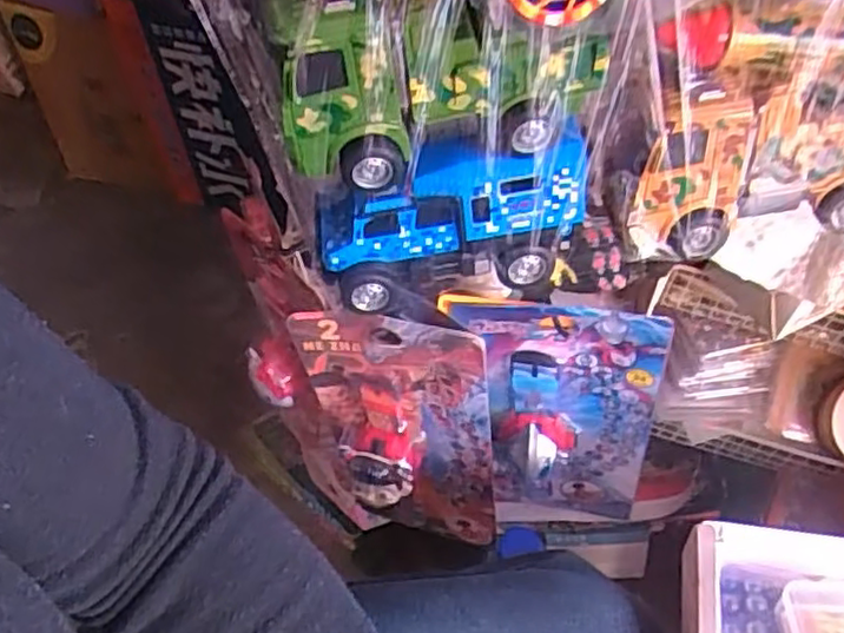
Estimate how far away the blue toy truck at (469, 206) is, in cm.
40.2
